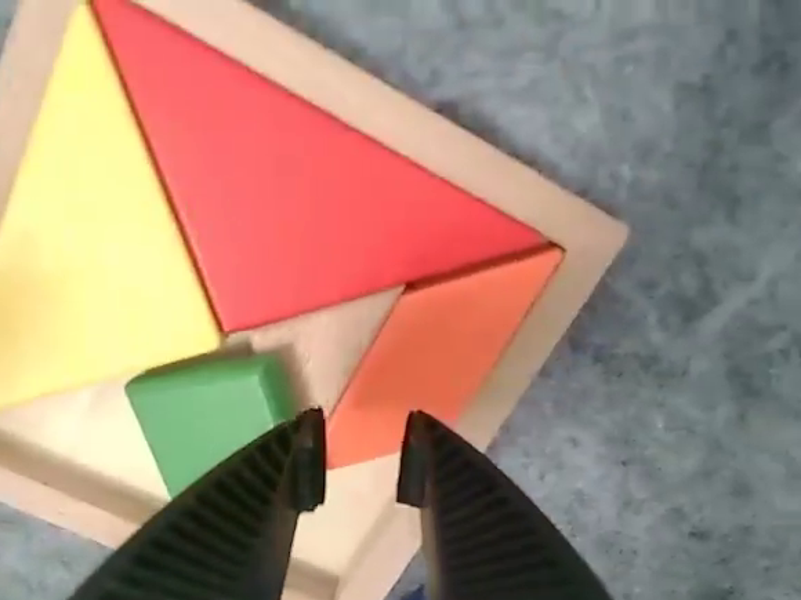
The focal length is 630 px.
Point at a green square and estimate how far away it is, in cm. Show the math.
Pixel: (202, 413)
Endpoints: (145, 440), (288, 379)
Size in the image = √((288 − 145)² + (440 − 379)²) = 155 px
Real size ≈ 3.6 cm
Depth = focal length × real size ÷ size in the image = 630 × 3.6 ÷ 155 = 14.6 cm
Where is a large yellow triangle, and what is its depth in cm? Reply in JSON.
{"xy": [72, 276], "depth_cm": 12.9}
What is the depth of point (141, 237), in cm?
12.6
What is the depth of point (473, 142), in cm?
12.1
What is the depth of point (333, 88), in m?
0.117
